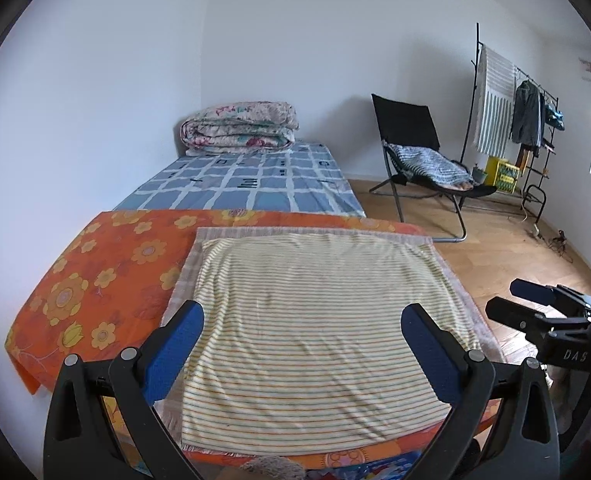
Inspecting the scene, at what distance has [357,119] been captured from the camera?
1.667 metres

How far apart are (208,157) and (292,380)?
1.348 m

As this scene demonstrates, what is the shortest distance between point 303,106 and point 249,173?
0.946 m

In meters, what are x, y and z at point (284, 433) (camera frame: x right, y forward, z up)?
(-0.016, 0.230, -0.249)

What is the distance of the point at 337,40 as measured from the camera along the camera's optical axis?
4.318ft

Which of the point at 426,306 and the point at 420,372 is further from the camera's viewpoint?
the point at 426,306

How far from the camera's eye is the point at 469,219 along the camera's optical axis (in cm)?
148.4

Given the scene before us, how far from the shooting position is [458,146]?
1686 mm

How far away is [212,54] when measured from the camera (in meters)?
1.347

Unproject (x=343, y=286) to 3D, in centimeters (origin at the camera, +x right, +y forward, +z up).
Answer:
(9.5, 45.7, -9.1)

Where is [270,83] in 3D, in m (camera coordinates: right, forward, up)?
(-0.193, 1.521, 1.181)

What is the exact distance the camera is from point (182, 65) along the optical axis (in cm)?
109.6

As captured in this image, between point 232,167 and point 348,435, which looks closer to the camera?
point 348,435

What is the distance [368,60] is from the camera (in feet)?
4.584

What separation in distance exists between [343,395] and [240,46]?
80.93 inches

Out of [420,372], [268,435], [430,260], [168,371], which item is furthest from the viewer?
[430,260]

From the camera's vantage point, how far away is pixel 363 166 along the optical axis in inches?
73.90

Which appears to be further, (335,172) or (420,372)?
(335,172)

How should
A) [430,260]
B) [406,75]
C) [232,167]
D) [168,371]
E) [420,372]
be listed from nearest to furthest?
[168,371]
[420,372]
[430,260]
[232,167]
[406,75]

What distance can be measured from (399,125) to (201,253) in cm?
157.3

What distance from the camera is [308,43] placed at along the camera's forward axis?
134.2 centimetres

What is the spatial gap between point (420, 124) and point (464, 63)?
925 mm

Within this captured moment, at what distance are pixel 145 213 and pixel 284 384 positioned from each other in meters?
0.677
